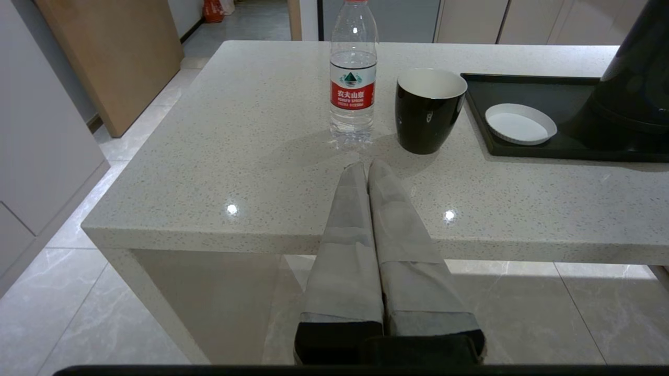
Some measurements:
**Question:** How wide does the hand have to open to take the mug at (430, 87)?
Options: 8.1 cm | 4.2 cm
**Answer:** 8.1 cm

